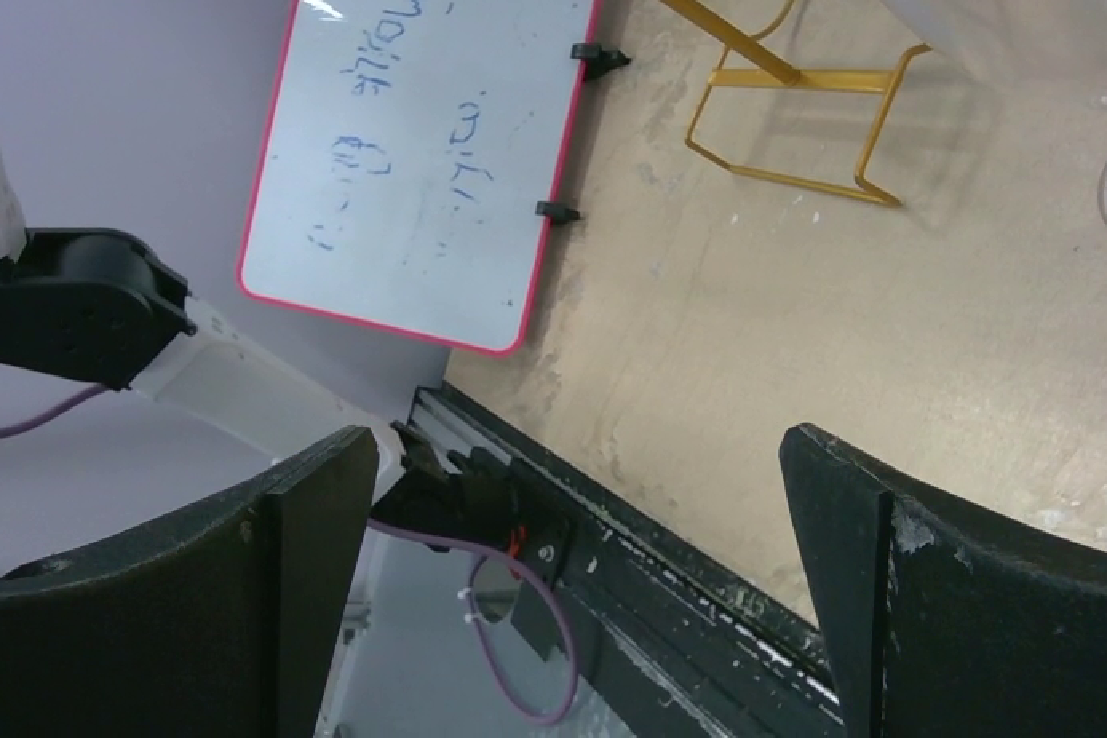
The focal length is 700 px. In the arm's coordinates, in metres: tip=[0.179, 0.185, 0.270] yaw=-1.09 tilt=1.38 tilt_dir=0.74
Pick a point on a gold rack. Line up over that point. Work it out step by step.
Gold rack: at (772, 74)
Where the gripper would land: (1075, 525)
Gap right in the image ≈ -0.077 m
Gap up in the image ≈ 0.266 m
Image right, in the arm's axes = (cos(yaw), sin(yaw)) = (cos(-1.09), sin(-1.09)) = (0.462, -0.887)
Image up, in the arm's axes = (-sin(yaw), cos(yaw)) = (0.887, 0.462)
Move = gap right × image right + gap up × image up = -0.077 × (0.462, -0.887) + 0.266 × (0.887, 0.462) = (0.200, 0.191) m
Goal = tip + move = (0.179, 0.185) + (0.200, 0.191) = (0.379, 0.376) m
Length of the move = √(0.200² + 0.191²) = 0.277 m
Lined up before the move (within 0.02 m)? 0.277 ≥ 0.02, so no
